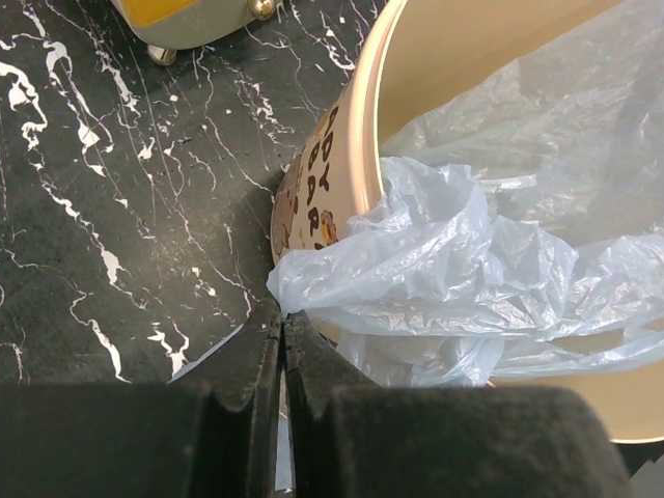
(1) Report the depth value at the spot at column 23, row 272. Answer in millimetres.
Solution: 326
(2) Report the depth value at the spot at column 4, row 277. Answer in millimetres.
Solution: 321
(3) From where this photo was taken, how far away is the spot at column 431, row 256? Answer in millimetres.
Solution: 135
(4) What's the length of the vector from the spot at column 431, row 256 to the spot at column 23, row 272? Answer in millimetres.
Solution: 331
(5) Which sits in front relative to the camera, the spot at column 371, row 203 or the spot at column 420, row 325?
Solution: spot at column 420, row 325
